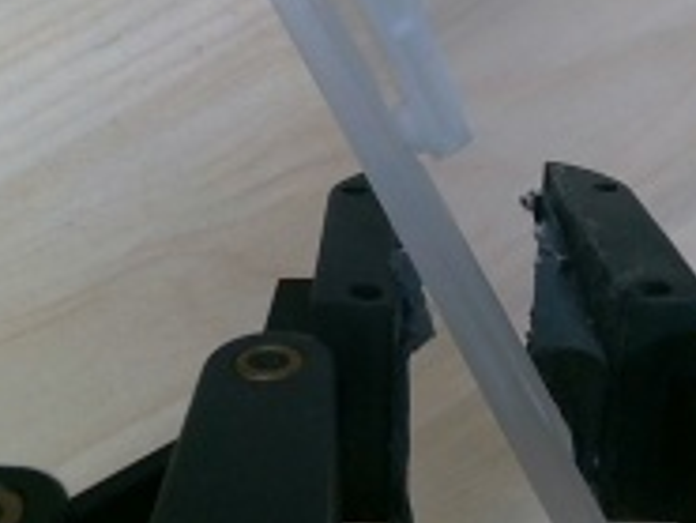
Query: Work out how far the spot at pixel x=611, y=404 is from the spot at pixel x=664, y=110. (Unit: cm)
Result: About 11.0cm
Query: Find the depth of the spot at pixel x=671, y=276. (Unit: cm)
Result: About 8.0cm
Query: Tell me: the spot at pixel x=656, y=400 or the spot at pixel x=9, y=393, which is nearer the camera?
Result: The spot at pixel x=656, y=400
